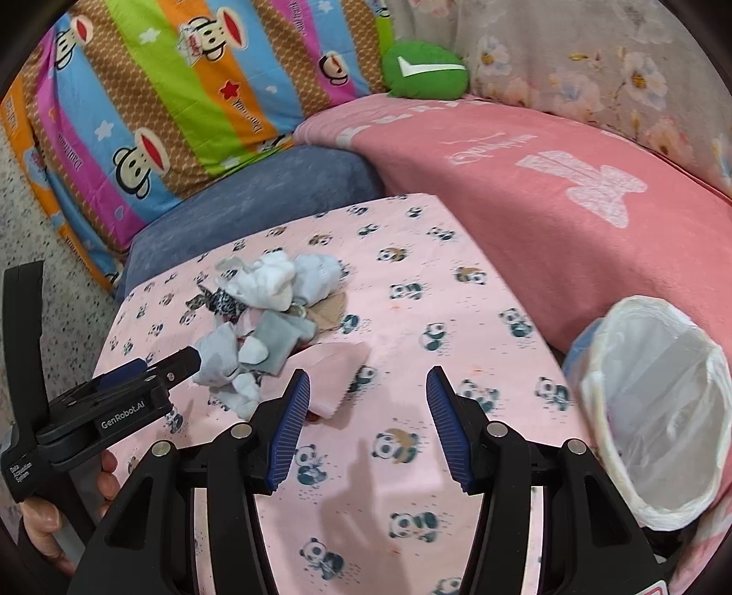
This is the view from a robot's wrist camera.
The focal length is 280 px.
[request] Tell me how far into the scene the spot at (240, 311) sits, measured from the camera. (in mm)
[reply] About 299 mm.
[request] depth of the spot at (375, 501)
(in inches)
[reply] 6.8 in, roughly.
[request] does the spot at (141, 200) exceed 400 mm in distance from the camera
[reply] yes
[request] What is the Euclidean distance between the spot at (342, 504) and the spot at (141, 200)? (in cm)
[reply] About 95.8 cm apart.
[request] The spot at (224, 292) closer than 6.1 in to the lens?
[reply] no
